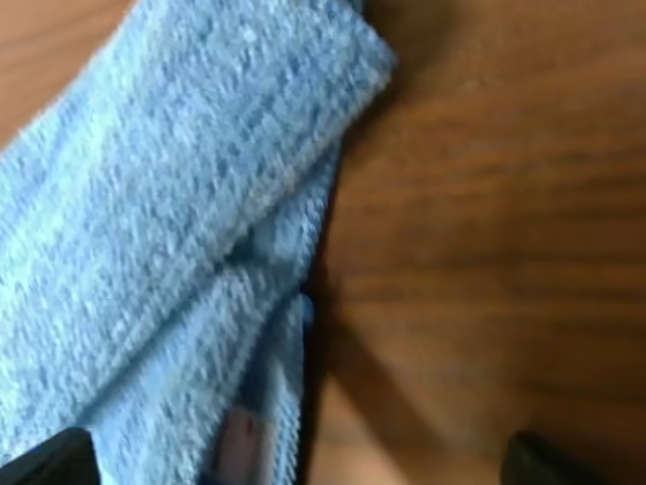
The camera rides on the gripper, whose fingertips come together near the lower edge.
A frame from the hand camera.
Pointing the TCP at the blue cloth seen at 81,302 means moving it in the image up.
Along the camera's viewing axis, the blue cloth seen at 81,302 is 0.132 m out.
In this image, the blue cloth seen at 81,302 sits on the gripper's left.
